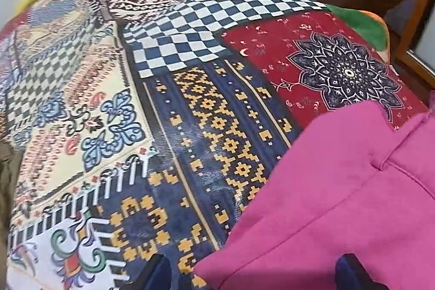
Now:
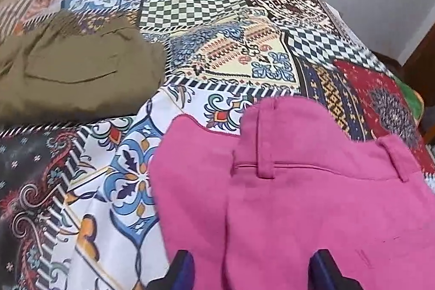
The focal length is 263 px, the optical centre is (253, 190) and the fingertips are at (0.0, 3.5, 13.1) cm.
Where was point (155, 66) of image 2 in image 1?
[1, 221]
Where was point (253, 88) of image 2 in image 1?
[92, 191]
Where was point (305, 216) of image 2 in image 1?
out of view
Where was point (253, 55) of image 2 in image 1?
[82, 127]
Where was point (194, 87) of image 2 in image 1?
[33, 237]
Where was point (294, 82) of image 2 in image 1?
[142, 139]
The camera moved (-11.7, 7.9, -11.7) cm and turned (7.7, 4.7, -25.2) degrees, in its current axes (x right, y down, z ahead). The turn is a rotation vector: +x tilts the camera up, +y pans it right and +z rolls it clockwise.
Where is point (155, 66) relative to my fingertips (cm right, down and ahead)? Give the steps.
In image 1: (1, 221)
Lens distortion: too large to triangulate
Estimated depth ≈ 25.8 cm
Right of the camera ≈ -11.0 cm
Down from the camera ≈ -13.9 cm
Offset = (right, down, depth) - fingertips = (-11.0, -13.9, 25.8) - (0.0, 3.5, 13.1) = (-11.0, -17.4, 12.7) cm
Between the fingers? no
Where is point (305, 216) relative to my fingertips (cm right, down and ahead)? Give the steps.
In image 1: out of view, so can't triangulate
Estimated depth ≈ 14.1 cm
Right of the camera = (x - centre x) × depth / focal length = (305 - 253) × 14.1 / 263 = 2.8 cm
Down from the camera = (y - centre y) × depth / focal length = (216 - 190) × 14.1 / 263 = 1.4 cm
Offset = (right, down, depth) - fingertips = (2.8, 1.4, 14.1) - (0.0, 3.5, 13.1) = (2.8, -2.1, 1.0) cm
Between the fingers? no
